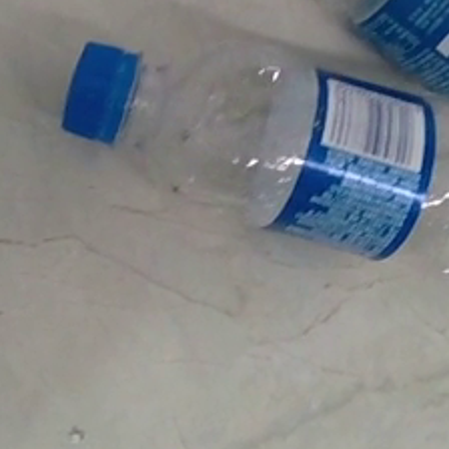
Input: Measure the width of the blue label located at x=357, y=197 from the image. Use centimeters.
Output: 3.9
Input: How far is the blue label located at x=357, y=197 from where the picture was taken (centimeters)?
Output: 23.8
